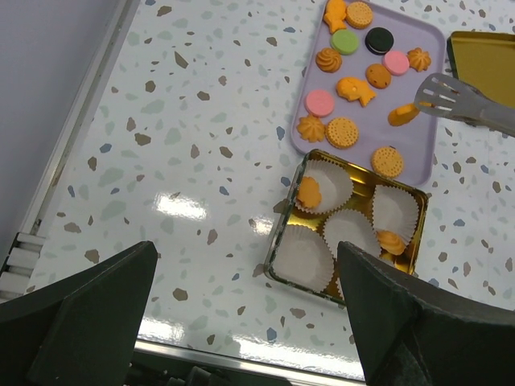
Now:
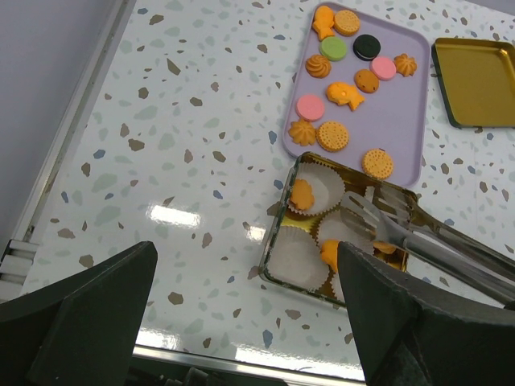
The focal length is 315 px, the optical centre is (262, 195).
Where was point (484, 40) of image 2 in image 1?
[503, 34]
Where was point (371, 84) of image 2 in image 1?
[383, 79]
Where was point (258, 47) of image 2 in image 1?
[268, 39]
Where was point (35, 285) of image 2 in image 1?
[41, 279]
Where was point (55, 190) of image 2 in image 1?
[61, 184]
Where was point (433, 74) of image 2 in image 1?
[447, 69]
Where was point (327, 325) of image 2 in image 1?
[332, 324]
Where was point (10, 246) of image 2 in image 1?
[17, 239]
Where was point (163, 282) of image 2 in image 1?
[168, 278]
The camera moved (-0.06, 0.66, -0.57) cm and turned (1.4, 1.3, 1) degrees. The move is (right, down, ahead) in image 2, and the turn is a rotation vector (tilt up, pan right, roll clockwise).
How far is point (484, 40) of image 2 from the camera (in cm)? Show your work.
Match in image 1: (503, 34)
Lens distortion: small
Without the rotation = (503, 34) rotated by (-1.4, -1.3, -1) degrees = (486, 42)
Parallax in x = 486 − 484 = 2 px, too small to triangulate
Depth by eye ≈ 57.9 cm
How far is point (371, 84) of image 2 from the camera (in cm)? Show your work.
Match in image 1: (383, 79)
Lens distortion: small
Without the rotation = (383, 79) rotated by (-1.4, -1.3, -1) degrees = (372, 87)
Parallax in y = 87 − 84 = 3 px, too small to triangulate
Depth by eye ≈ 50.8 cm
